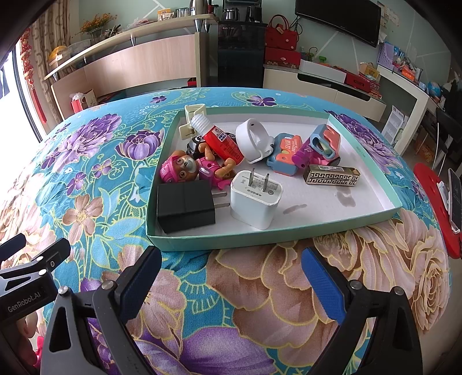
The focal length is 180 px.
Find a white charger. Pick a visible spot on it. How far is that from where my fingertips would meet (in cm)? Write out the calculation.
Where the fingertips would meet: at (231, 247), depth ~ 12.9 cm
White charger: at (255, 196), depth ~ 13.7 cm
Forward = object depth - fingertip depth = 13.7 - 12.9 = 0.8 cm
Right of the fingertips ~ 1.9 cm
Down from the fingertips ~ -3.8 cm
Distance = sqrt(forward**2 + right**2 + down**2) = sqrt(0.8**2 + 1.9**2 + (-3.8)**2) = 4.3 cm
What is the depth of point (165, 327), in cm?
10.6
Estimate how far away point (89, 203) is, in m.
0.18
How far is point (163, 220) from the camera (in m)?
0.14
